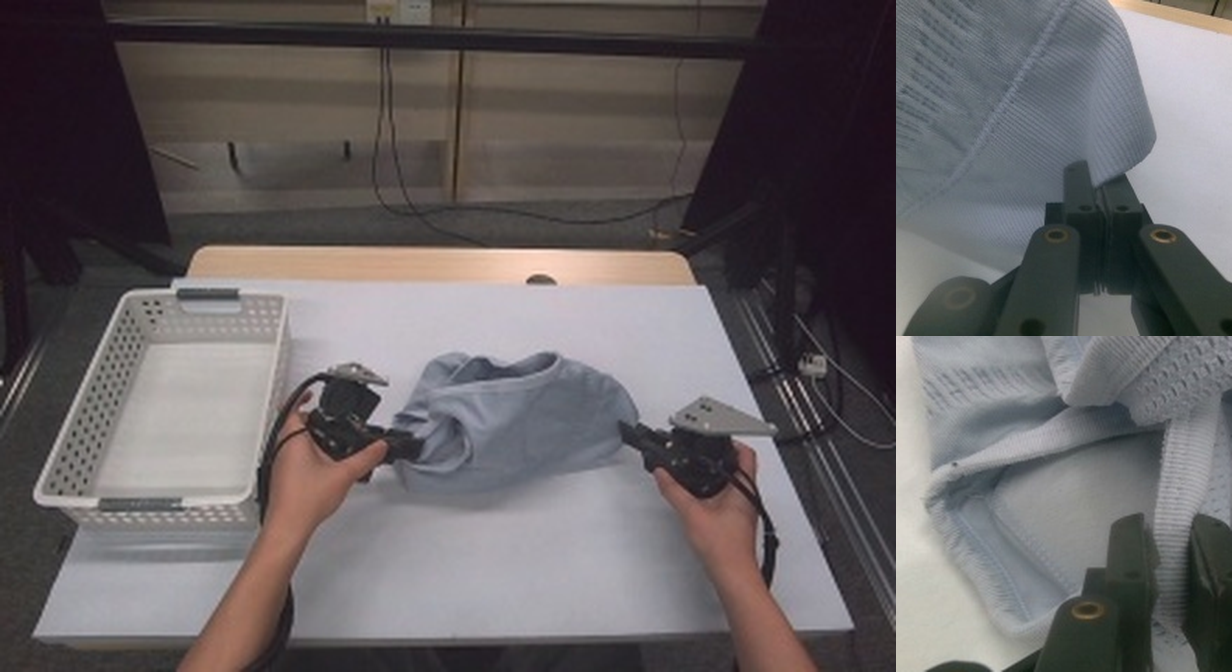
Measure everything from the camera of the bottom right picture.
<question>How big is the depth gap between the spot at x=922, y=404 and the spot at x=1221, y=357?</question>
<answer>0.094 metres</answer>
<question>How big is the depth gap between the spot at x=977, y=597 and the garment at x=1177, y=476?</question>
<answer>0.038 metres</answer>
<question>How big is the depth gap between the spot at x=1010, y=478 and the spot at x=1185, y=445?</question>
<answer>0.052 metres</answer>
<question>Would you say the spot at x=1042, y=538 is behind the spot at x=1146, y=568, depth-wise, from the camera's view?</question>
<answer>yes</answer>
